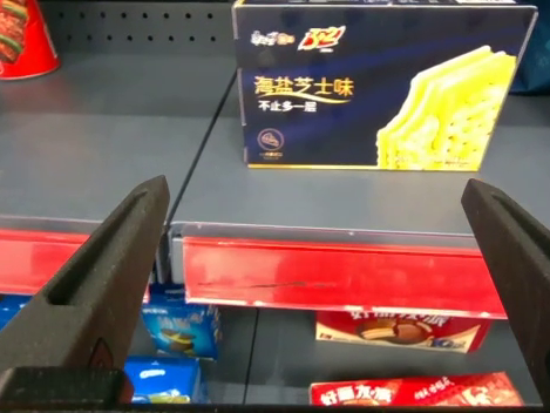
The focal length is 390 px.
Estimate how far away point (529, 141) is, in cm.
30.3
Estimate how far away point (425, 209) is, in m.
0.24
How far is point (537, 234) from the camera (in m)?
0.10
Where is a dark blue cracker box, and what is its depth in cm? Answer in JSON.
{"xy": [182, 324], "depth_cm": 54.1}
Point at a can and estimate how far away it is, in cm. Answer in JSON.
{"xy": [0, 14], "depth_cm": 35.8}
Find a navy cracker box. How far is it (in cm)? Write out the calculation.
Location: (378, 70)
Edge pixels: (239, 79), (510, 83)
Span in the image = √((510 - 239)² + (83 - 79)²) = 271 px
Actual span ≈ 16.4 cm
Distance from the camera = focal length × actual span / span in the image = 390 × 16.4 / 271 = 23.6 cm
